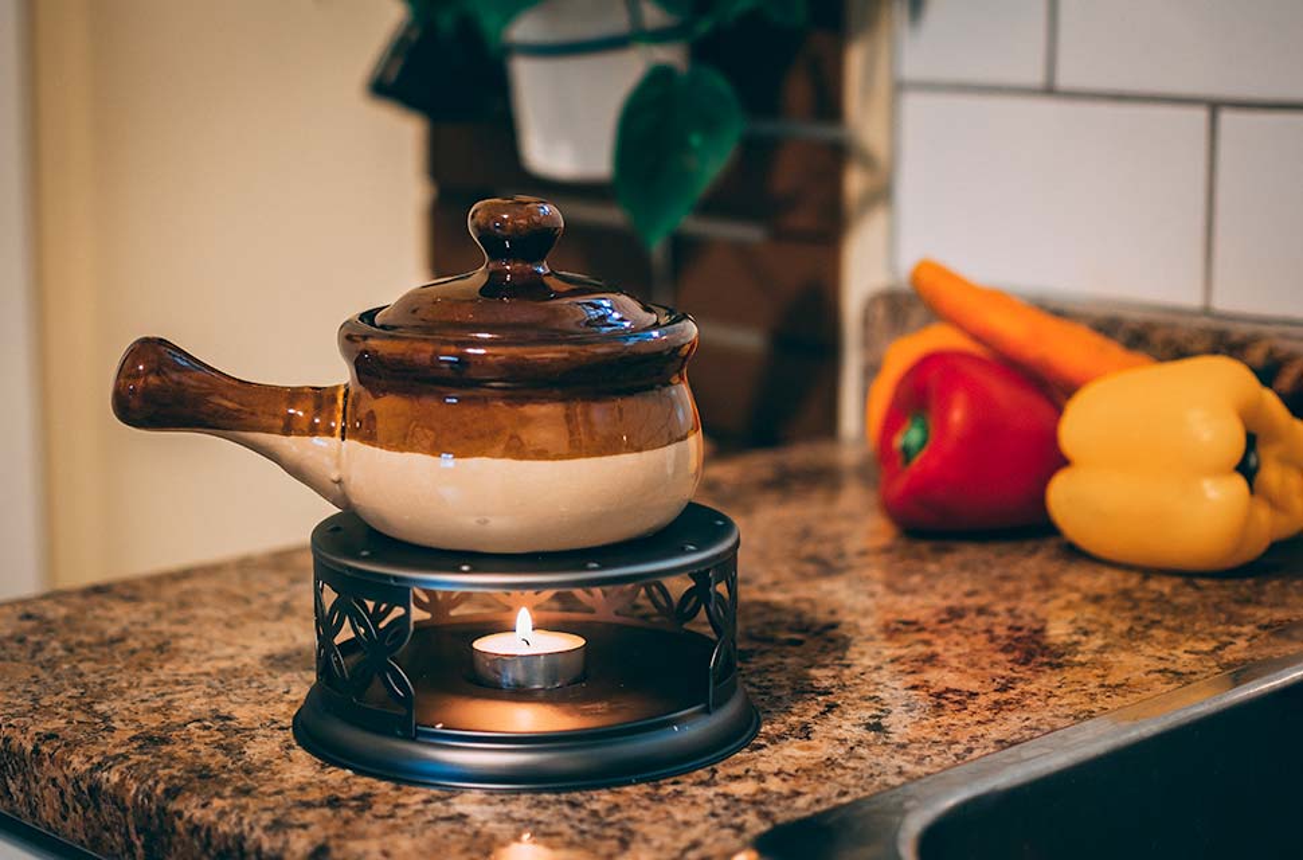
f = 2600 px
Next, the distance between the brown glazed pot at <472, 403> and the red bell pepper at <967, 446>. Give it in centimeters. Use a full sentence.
The vector from the brown glazed pot at <472, 403> to the red bell pepper at <967, 446> has a length of 37.7 cm.
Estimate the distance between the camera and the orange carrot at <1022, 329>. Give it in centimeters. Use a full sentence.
The camera sees the orange carrot at <1022, 329> at a depth of 121.2 cm.
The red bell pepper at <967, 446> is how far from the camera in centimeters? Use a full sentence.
From the viewpoint of this photo, the red bell pepper at <967, 446> is 119.1 cm away.
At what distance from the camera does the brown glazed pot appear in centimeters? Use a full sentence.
The range from the camera to the brown glazed pot is 87.4 cm.
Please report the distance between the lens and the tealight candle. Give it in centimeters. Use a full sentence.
The camera sees the tealight candle at a depth of 92.7 cm.
